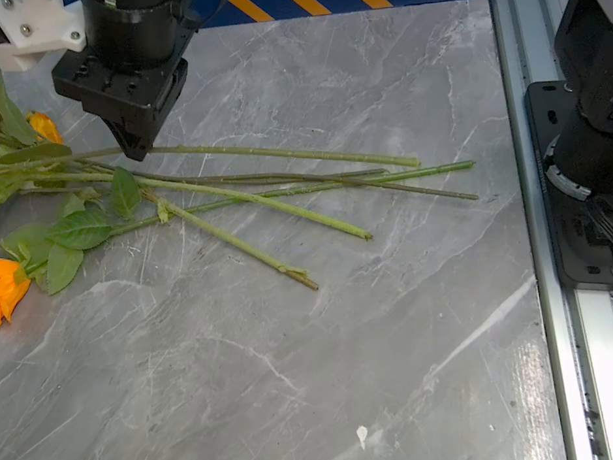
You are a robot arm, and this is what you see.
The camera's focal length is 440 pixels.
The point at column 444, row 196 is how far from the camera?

16.3 inches

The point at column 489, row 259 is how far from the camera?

14.9 inches

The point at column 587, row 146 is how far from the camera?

14.1 inches

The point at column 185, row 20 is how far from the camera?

11.7 inches

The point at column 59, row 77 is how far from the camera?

9.7 inches

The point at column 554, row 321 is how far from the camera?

13.7 inches

